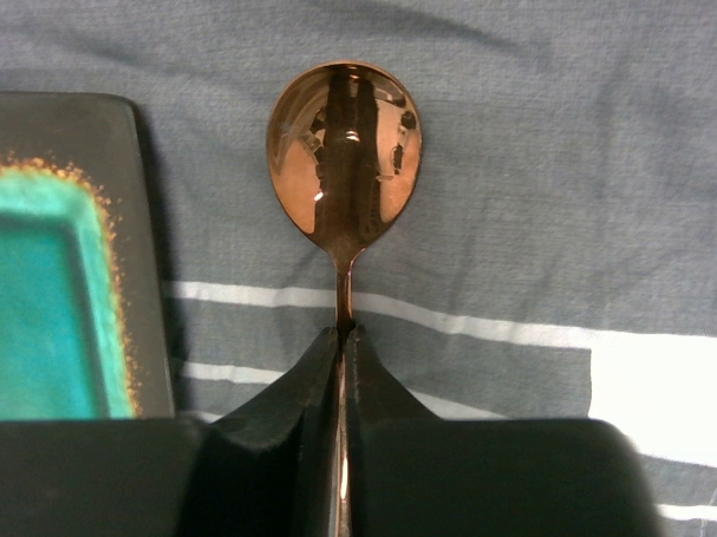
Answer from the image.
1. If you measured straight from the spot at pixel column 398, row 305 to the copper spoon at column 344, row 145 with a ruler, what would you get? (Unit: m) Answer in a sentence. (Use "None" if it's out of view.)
It's about 0.049 m.
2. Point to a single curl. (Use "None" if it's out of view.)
None
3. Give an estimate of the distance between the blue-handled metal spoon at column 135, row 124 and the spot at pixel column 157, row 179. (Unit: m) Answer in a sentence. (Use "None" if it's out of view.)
None
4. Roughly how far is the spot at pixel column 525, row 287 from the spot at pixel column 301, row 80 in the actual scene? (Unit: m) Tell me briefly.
Roughly 0.079 m.
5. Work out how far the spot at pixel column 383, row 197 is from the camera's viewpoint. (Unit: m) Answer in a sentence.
Its depth is about 0.119 m.
